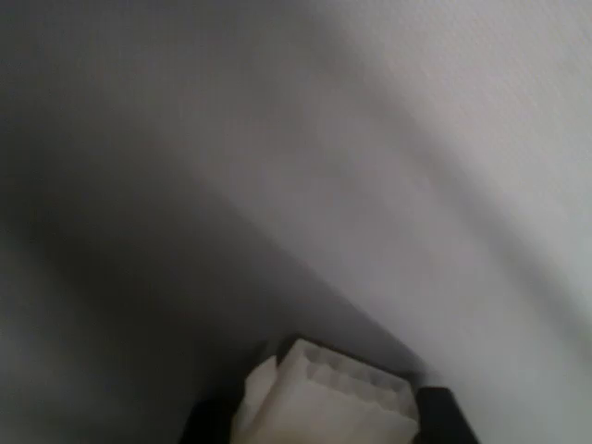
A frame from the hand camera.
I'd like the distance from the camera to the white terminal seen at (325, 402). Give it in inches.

4.4 in.

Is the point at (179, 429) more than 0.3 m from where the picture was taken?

Nope.

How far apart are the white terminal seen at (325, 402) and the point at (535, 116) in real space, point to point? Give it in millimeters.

65 mm.

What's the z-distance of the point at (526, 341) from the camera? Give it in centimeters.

11.6 cm.

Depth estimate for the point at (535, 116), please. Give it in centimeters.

9.4 cm.

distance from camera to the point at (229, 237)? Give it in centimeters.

9.9 cm.

